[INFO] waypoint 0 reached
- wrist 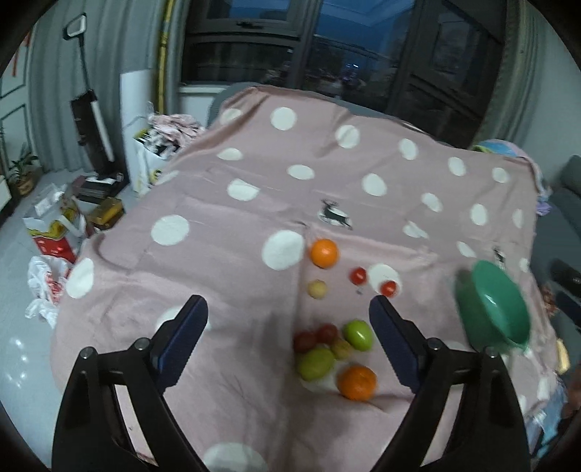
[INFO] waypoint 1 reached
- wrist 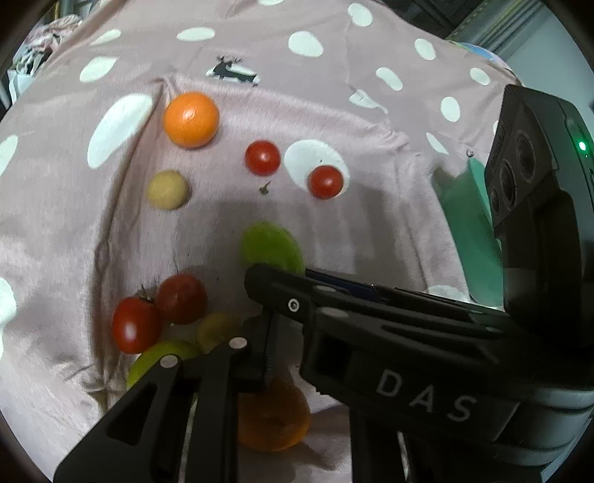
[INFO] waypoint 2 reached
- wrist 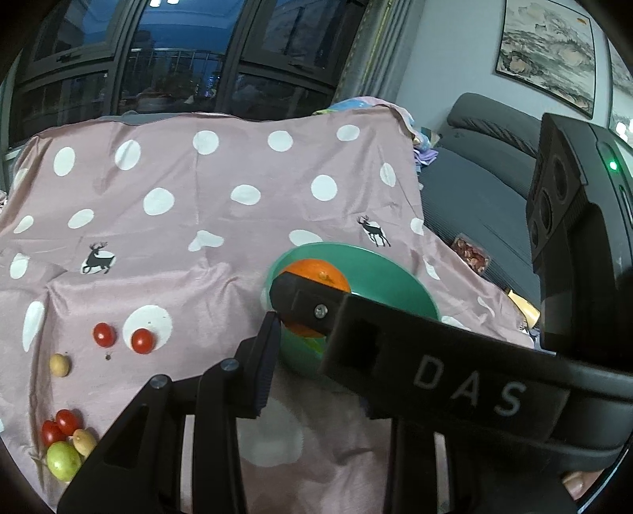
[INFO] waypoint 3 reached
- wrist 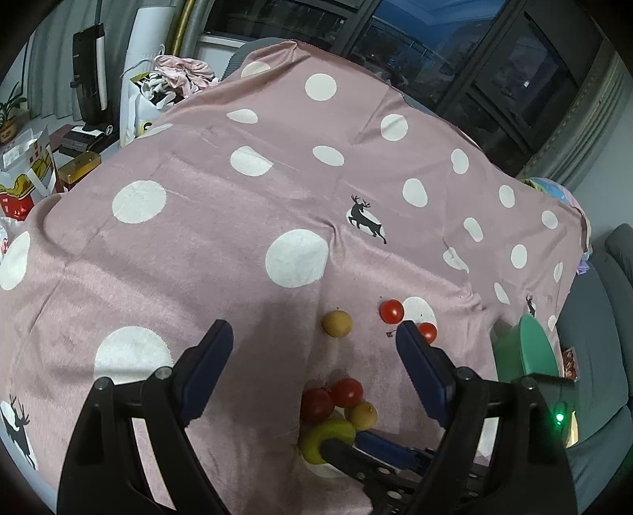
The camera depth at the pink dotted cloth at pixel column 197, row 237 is 23 centimeters.
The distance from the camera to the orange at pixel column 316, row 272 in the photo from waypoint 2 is 12 centimeters.
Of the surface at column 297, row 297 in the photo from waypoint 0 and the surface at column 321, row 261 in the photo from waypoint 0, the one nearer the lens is the surface at column 297, row 297 in the photo from waypoint 0.
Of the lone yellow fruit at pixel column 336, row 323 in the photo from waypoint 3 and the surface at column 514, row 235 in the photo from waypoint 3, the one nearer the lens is the lone yellow fruit at pixel column 336, row 323 in the photo from waypoint 3.
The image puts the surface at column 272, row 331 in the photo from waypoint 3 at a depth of 19 centimeters.
